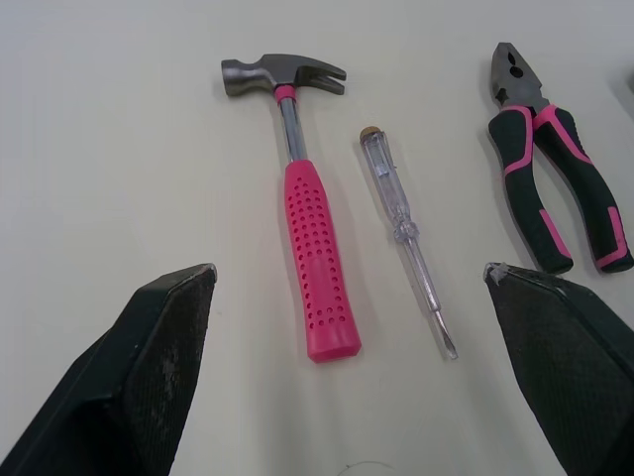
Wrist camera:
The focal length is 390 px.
what is distance of the hammer at (x=302, y=227) to the camera
(Unit: cm) A rough figure will do. 20 cm
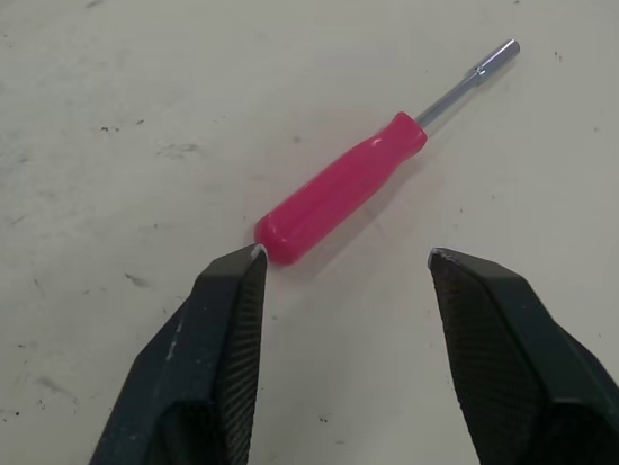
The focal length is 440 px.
what is distance of the driver at (x=343, y=190) to the camera
(Unit: cm) A rough figure will do. 17 cm
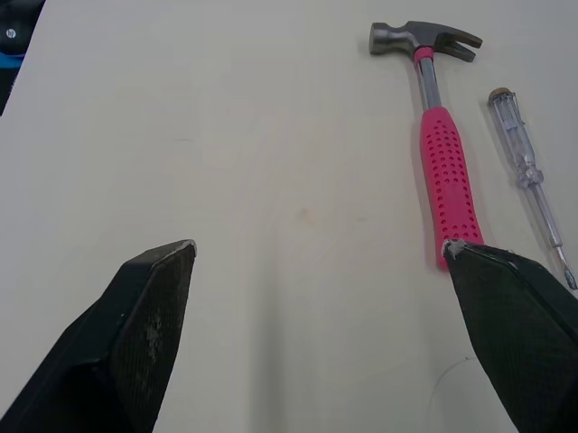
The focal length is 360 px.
what is distance of pixel (x=455, y=146) to the camera
(Unit: cm) A rough figure will do. 21 cm
